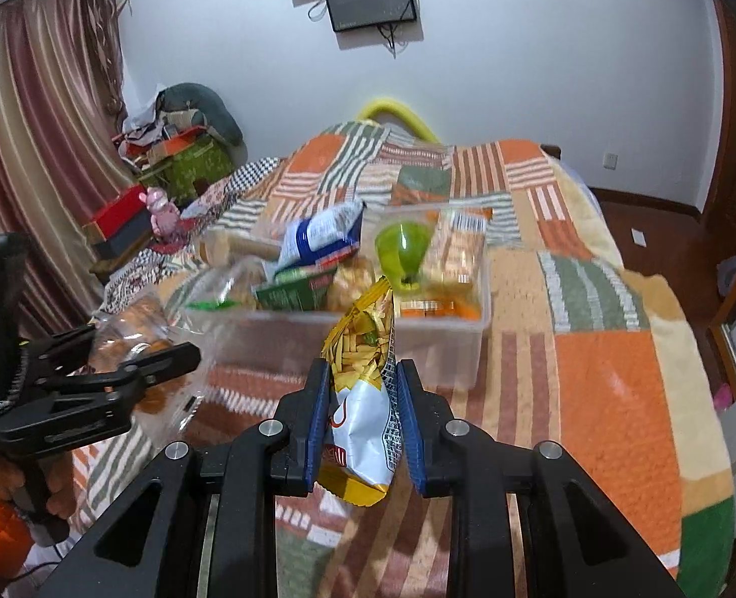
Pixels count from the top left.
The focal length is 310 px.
Could you figure out which of the spot at pixel 122,187 and the spot at pixel 232,245 is farther away? the spot at pixel 122,187
Calculate the distance from the spot at pixel 102,228 to the spot at pixel 232,245. approx. 39.2 in
How far away does the spot at pixel 102,228 sit from the point where this was shot? approx. 31.1 in
What distance separates the spot at pixel 500,407 from the spot at pixel 414,443? approx. 5.7 in
The spot at pixel 321,104 — depth? approx. 54.5 in
distance camera the spot at pixel 544,251 approx. 11.6 in
